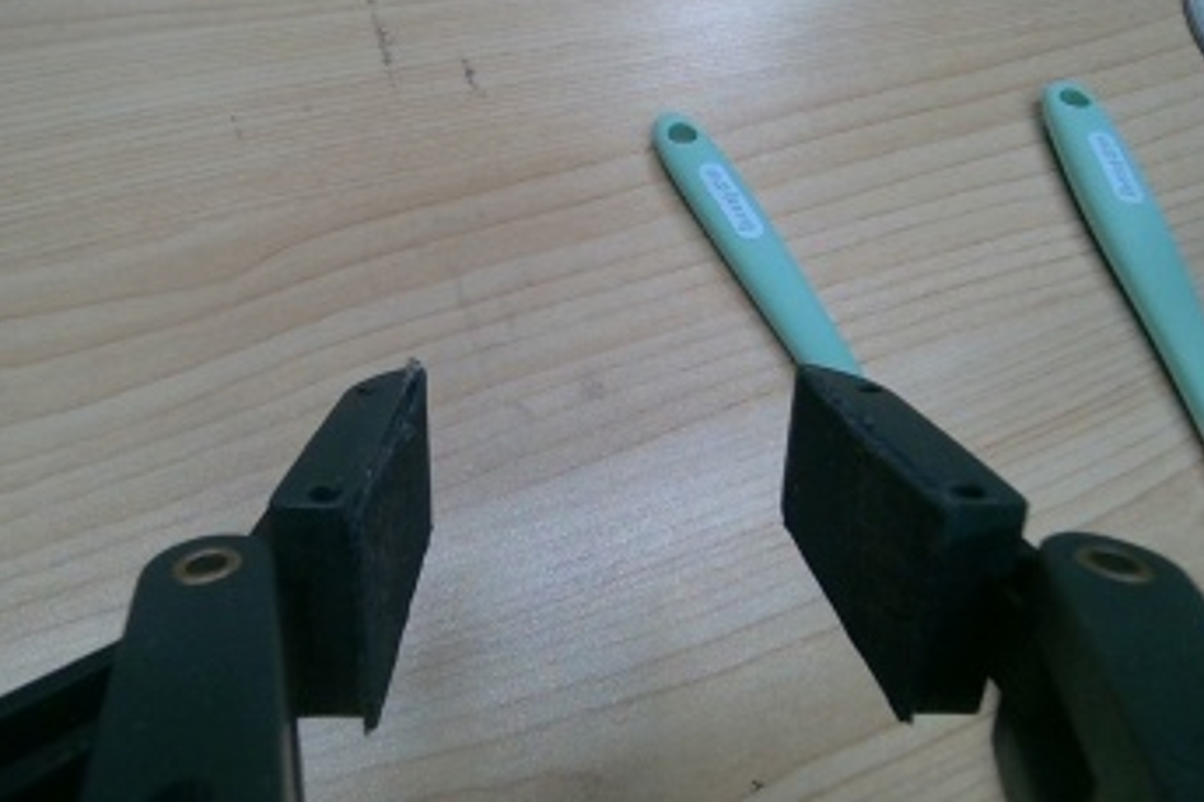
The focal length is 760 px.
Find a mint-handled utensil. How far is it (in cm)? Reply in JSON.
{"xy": [1107, 180], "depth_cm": 19.2}
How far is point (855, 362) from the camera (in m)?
0.168
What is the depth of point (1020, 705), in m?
0.067
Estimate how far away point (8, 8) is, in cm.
21.6
